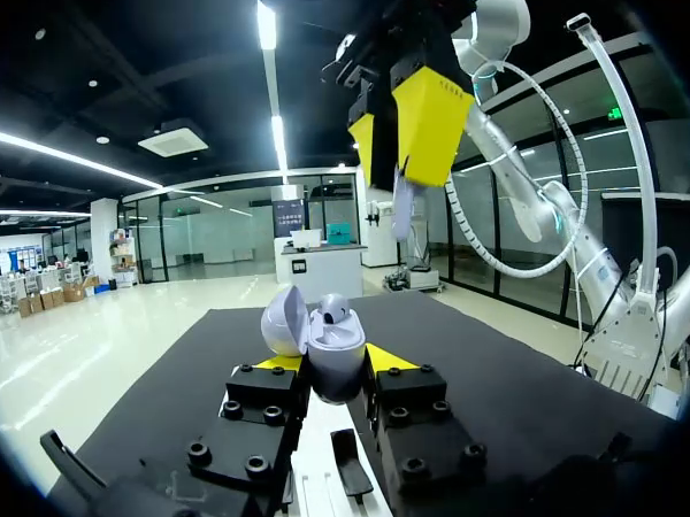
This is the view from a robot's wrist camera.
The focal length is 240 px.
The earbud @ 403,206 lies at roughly 0.087 m from the camera.
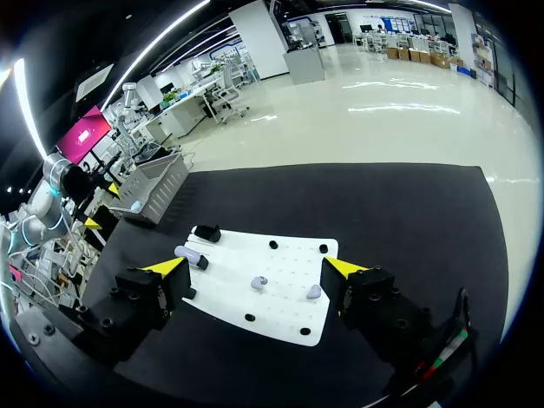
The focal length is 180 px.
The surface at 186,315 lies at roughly 0.254 m from the camera.
